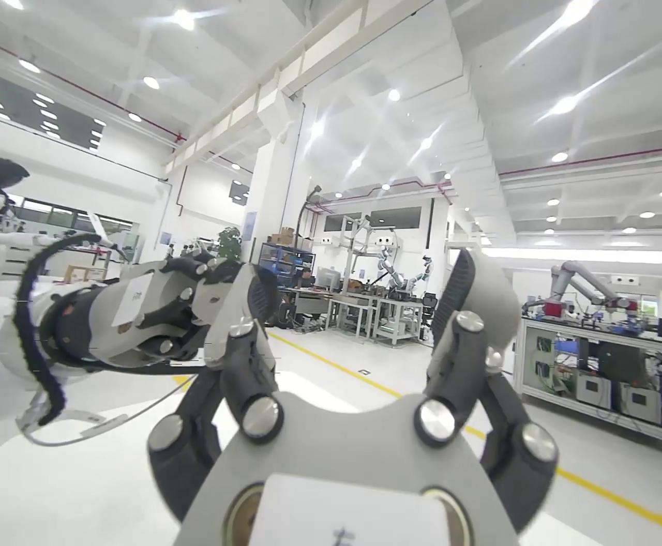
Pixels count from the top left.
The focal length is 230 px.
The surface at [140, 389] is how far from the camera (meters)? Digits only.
1.69

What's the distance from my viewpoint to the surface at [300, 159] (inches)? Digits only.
265

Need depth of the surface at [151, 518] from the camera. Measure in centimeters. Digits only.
31

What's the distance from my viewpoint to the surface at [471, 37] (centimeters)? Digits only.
531

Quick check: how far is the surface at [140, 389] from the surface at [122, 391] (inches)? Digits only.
4

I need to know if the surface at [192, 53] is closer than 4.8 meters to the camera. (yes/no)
no

